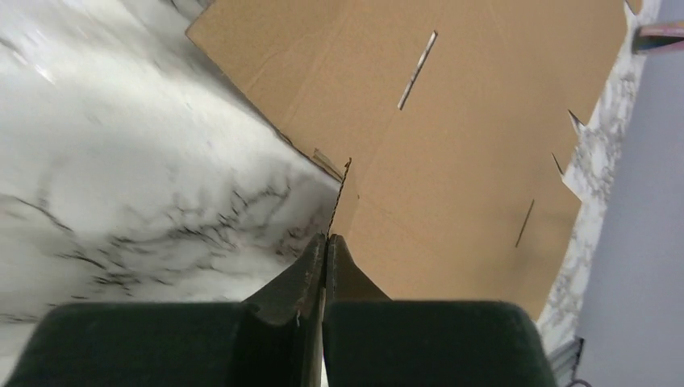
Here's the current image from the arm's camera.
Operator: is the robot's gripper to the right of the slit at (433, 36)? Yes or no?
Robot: no
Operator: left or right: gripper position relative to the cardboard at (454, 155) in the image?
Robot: left
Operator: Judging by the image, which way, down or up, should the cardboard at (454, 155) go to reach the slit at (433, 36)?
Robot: up
